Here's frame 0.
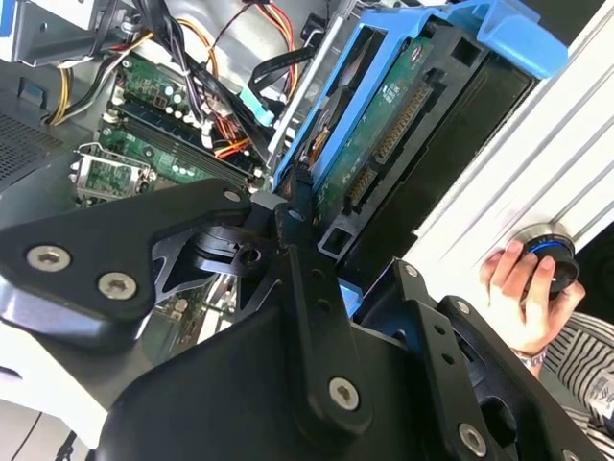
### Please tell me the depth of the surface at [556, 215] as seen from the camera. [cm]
about 43.2 centimetres

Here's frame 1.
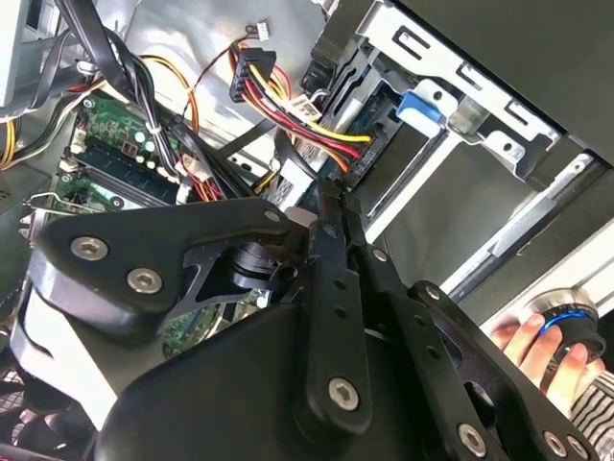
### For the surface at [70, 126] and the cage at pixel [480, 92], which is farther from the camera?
the surface at [70, 126]

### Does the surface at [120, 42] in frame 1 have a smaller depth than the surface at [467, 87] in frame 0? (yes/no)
no

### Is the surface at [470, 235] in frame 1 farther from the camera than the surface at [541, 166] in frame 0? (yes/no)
no

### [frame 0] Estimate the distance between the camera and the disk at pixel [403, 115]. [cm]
about 10.8 centimetres

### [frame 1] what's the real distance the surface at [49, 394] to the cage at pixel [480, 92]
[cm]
about 38.3 centimetres

